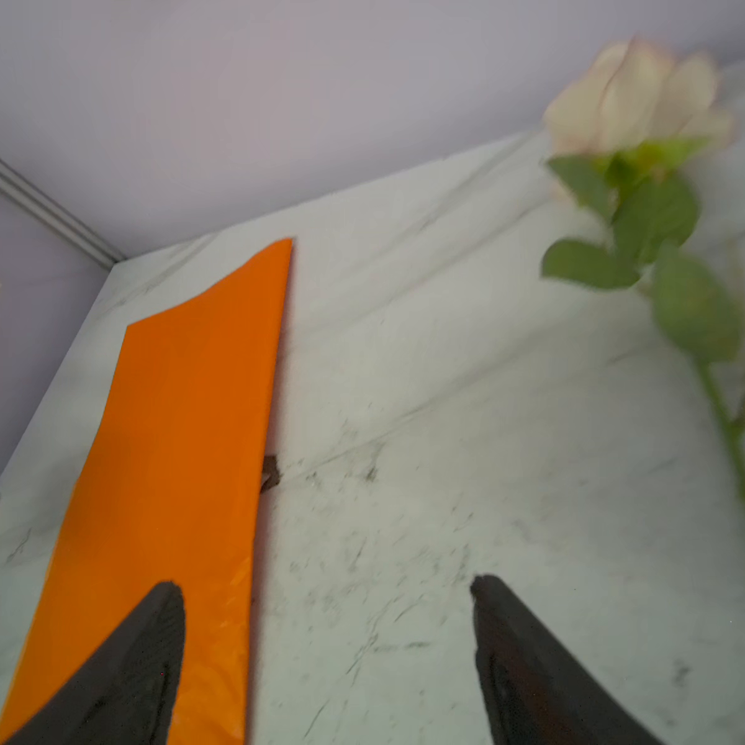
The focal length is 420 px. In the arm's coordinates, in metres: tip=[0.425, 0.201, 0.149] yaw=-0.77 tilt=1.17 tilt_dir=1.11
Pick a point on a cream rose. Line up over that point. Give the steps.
Cream rose: pixel (637, 103)
Where the gripper would land: (499, 634)
Gap right in the image ≈ 0.131 m
Gap up in the image ≈ 0.197 m
Image right, in the arm's axes = (cos(yaw), sin(yaw)) = (cos(-0.77), sin(-0.77)) = (0.718, -0.696)
Image up, in the arm's axes = (-sin(yaw), cos(yaw)) = (0.696, 0.718)
Move = gap right × image right + gap up × image up = 0.131 × (0.718, -0.696) + 0.197 × (0.696, 0.718) = (0.231, 0.050) m
Target = tip + move = (0.425, 0.201) + (0.231, 0.050) = (0.656, 0.251) m
Length of the move = √(0.231² + 0.050²) = 0.236 m
Lined up to begin with (within 0.02 m)? 0.236 ≥ 0.02, so no
